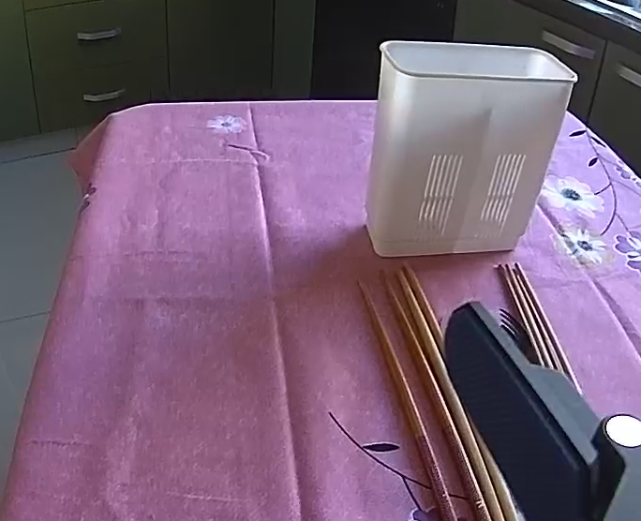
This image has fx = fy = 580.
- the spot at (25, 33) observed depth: 152.1 cm
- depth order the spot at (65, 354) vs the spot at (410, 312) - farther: the spot at (410, 312)
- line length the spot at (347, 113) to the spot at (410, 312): 31.6 cm
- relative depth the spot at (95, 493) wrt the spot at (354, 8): -124.3 cm
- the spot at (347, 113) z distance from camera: 65.5 cm
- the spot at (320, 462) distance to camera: 31.9 cm
